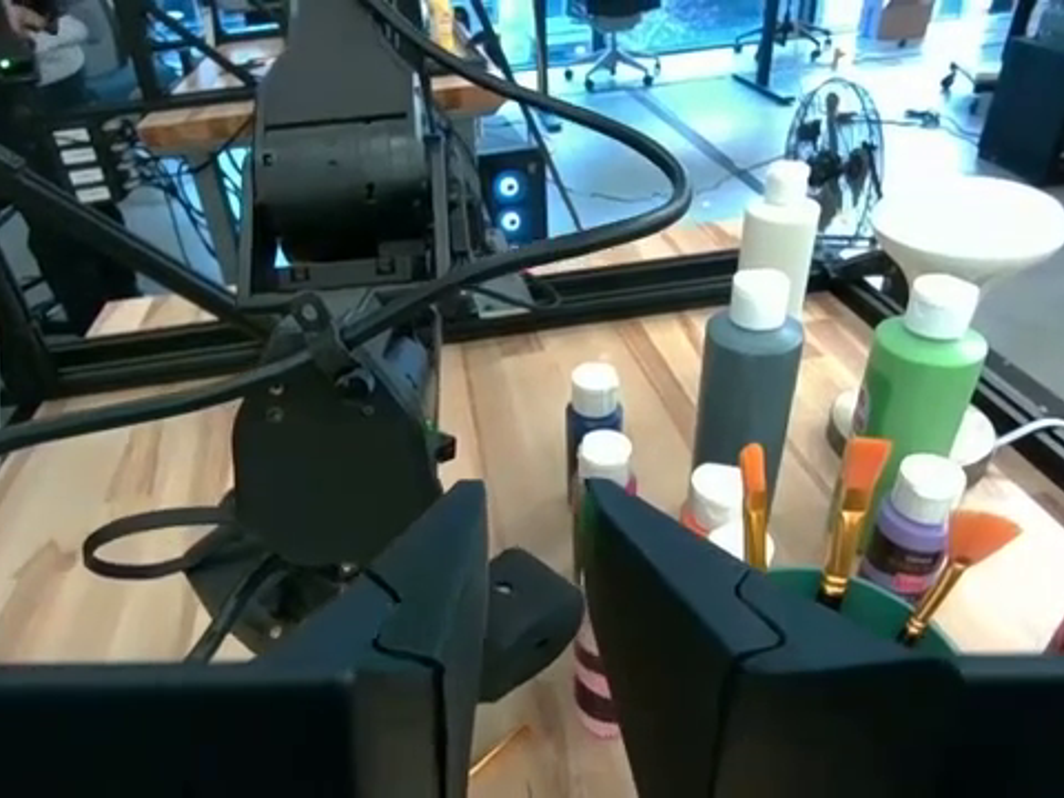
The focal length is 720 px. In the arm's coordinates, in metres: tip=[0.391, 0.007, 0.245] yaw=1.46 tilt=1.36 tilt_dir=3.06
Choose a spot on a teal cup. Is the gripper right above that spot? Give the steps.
Teal cup: at (874, 608)
Spot straight below the gripper: below the image
Gap right in the image ~ 0.112 m
Gap up in the image ~ 0.094 m
Image right, in the arm's axes = (cos(yaw), sin(yaw)) = (cos(1.46), sin(1.46)) = (0.111, 0.994)
Image up, in the arm's axes = (-sin(yaw), cos(yaw)) = (-0.994, 0.111)
Move = gap right * image right + gap up * image up = 0.112 * (0.111, 0.994) + 0.094 * (-0.994, 0.111) = (-0.081, 0.122) m
Goal = tip + move = (0.391, 0.007) + (-0.081, 0.122) = (0.310, 0.129) m
Distance to move = sqrt((-0.081)**2 + 0.122**2) = 0.146 m
Lined up (within 0.02 m)? 0.146 >= 0.02, so no
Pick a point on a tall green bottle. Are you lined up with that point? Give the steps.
Tall green bottle: at (929, 346)
Spot straight below the gripper: below the image
Gap right in the image ~ 0.190 m
Gap up in the image ~ 0.220 m
Image right, in the arm's axes = (cos(yaw), sin(yaw)) = (cos(1.46), sin(1.46)) = (0.111, 0.994)
Image up, in the arm's axes = (-sin(yaw), cos(yaw)) = (-0.994, 0.111)
Move = gap right * image right + gap up * image up = 0.190 * (0.111, 0.994) + 0.220 * (-0.994, 0.111) = (-0.198, 0.213) m
Goal = tip + move = (0.391, 0.007) + (-0.198, 0.213) = (0.193, 0.220) m
Distance to move = sqrt((-0.198)**2 + 0.213**2) = 0.291 m
Lined up (within 0.02 m)? 0.291 >= 0.02, so no
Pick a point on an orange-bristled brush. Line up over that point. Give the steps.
Orange-bristled brush: at (865, 455)
Spot straight below the gripper: below the image
Gap right in the image ~ 0.110 m
Gap up in the image ~ 0.116 m
Image right, in the arm's axes = (cos(yaw), sin(yaw)) = (cos(1.46), sin(1.46)) = (0.111, 0.994)
Image up, in the arm's axes = (-sin(yaw), cos(yaw)) = (-0.994, 0.111)
Move = gap right * image right + gap up * image up = 0.110 * (0.111, 0.994) + 0.116 * (-0.994, 0.111) = (-0.103, 0.122) m
Goal = tip + move = (0.391, 0.007) + (-0.103, 0.122) = (0.288, 0.129) m
Distance to move = sqrt((-0.103)**2 + 0.122**2) = 0.160 m
Lined up before moving (within 0.02 m)? 0.160 >= 0.02, so no
